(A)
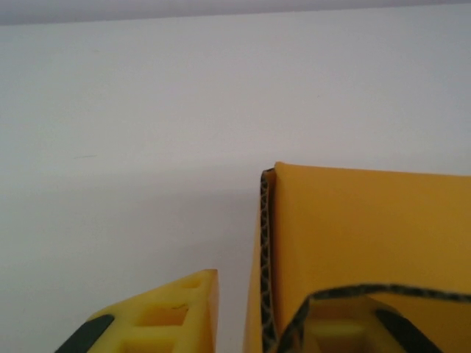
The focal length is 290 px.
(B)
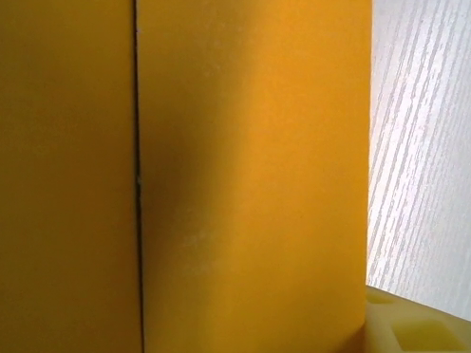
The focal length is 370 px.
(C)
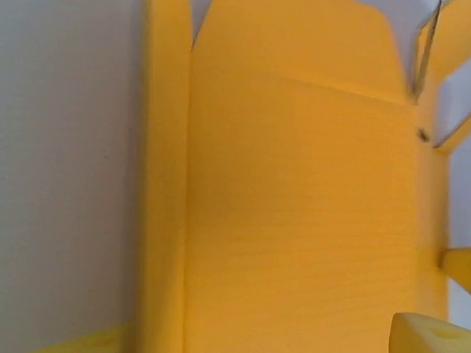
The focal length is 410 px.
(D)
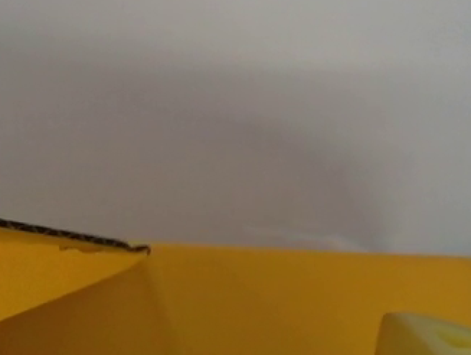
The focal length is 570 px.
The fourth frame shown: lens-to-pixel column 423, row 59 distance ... 37.3 cm
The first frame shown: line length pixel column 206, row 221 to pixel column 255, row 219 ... 3.1 cm
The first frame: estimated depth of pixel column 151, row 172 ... 20.2 cm
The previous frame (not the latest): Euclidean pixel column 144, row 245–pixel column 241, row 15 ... 9.6 cm
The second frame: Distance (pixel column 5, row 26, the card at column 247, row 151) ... 4.4 cm
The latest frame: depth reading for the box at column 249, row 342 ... 11.9 cm
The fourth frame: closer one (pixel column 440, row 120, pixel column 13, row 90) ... Pixel column 13, row 90
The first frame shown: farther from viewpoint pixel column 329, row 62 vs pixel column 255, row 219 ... Pixel column 329, row 62
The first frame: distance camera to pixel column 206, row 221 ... 17.7 cm
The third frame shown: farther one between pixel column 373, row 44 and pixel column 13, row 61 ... Pixel column 373, row 44
